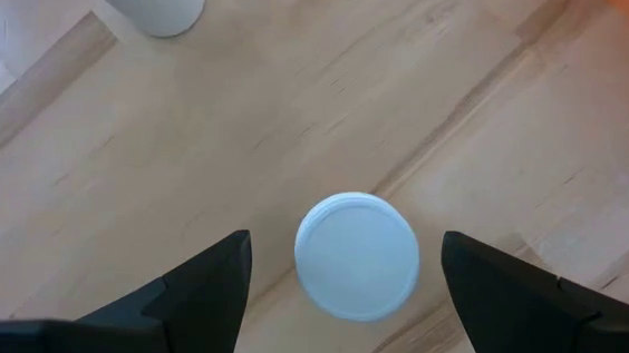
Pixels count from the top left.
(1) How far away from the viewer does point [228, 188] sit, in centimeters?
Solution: Around 18.0 cm.
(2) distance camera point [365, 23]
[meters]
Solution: Around 0.183 m.
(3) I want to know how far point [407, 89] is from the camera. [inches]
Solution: Around 7.1 in.
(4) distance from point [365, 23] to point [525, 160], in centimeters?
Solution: Around 10.5 cm.
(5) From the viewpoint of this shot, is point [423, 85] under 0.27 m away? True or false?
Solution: True.
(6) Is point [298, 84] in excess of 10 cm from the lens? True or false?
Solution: True.
